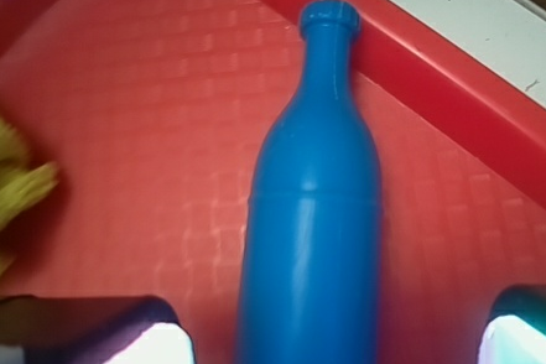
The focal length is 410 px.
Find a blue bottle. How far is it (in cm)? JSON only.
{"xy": [310, 270], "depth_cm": 8.8}
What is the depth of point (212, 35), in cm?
13.5
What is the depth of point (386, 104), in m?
0.129
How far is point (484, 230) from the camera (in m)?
0.119
